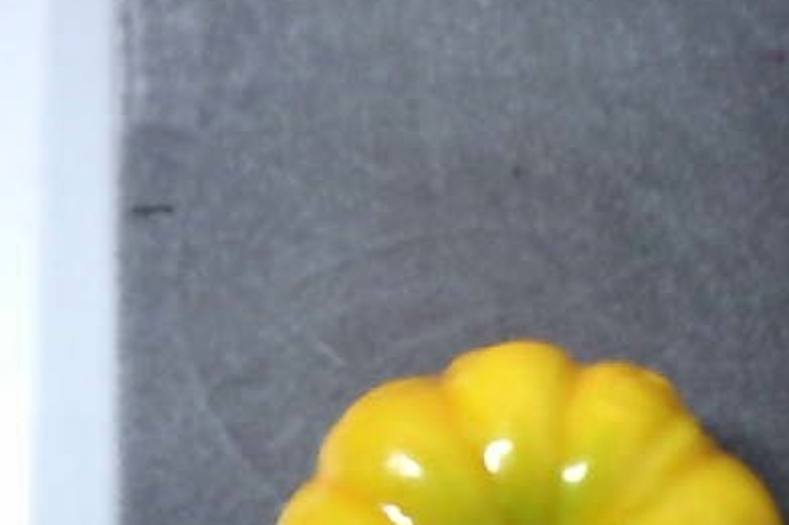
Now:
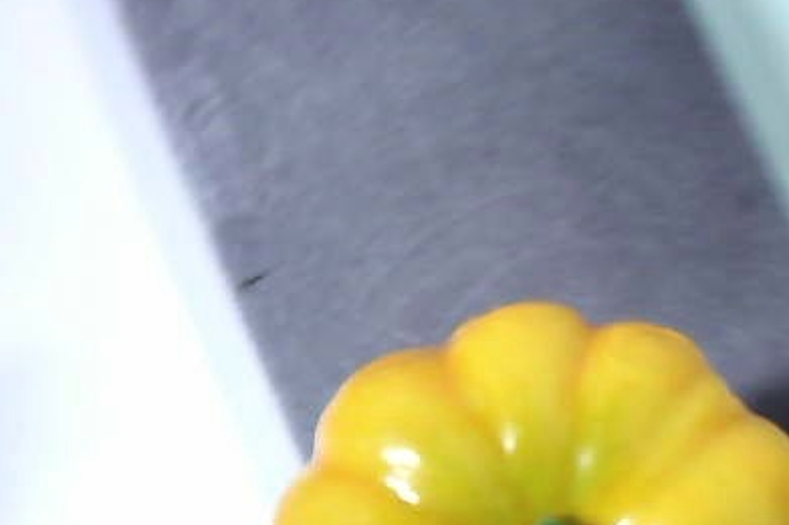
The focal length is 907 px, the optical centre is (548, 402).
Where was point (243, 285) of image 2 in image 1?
[135, 211]
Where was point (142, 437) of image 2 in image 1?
out of view
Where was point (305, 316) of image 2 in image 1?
[203, 279]
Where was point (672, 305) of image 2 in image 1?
hidden
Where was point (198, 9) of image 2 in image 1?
out of view
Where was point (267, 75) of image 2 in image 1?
out of view
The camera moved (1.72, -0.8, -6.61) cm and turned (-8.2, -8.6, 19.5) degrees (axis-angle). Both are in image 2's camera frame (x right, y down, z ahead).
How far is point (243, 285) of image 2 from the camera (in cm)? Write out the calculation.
Same point in image 1: (135, 211)
Lens distortion: small
With the camera's turn undone = (135, 211) rotated by (8.2, 8.6, -19.5) degrees = (219, 213)
Parallax in y = 213 - 285 = -72 px
Pixels from centre = 213 - 402 = -189 px
Depth = (focal length * move down - pixels from centre * move ahead) / parallax = (907 * (-0.8) - (-189) * (-6.61)) / (-72) = (-725.6 - 1249.29) / (-72) = -1974.89 / (-72) = 27.4 cm
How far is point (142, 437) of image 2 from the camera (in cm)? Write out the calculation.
Same point in image 1: out of view, so can't triangulate
Estimated depth ≈ 27.7 cm
